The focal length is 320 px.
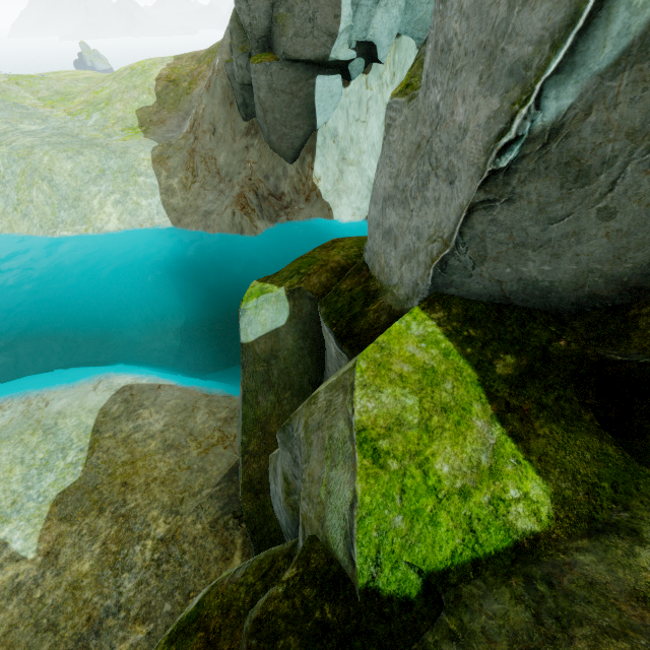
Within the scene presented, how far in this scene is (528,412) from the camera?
119 inches

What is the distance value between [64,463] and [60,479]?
50 centimetres

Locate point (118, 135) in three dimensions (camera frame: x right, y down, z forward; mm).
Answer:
(-16246, -14889, 25547)

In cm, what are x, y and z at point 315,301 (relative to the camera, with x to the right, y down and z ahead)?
(-21, -51, 696)

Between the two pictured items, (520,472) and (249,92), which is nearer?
(520,472)

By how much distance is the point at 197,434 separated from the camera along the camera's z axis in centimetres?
1048

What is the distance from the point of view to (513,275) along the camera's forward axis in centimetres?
349

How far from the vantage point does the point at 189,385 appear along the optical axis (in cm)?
1230

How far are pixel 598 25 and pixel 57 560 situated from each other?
13.0m

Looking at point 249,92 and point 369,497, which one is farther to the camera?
point 249,92

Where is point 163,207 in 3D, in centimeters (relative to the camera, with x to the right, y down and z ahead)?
(-1090, -789, 2186)

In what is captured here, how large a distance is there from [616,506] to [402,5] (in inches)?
911

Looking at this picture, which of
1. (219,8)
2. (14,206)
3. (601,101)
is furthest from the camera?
(219,8)

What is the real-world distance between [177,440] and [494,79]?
37.2 ft

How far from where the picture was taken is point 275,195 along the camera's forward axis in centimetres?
2136

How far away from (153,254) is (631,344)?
23.3 meters

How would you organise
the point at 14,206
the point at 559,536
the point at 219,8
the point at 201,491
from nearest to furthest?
the point at 559,536, the point at 201,491, the point at 14,206, the point at 219,8

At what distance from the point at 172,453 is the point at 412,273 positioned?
30.8ft

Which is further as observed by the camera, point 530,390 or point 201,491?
point 201,491

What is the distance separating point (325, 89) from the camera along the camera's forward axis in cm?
1897

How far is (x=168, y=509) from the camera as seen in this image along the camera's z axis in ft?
29.2

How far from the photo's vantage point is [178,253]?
21438 mm

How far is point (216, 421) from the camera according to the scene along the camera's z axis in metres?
10.8
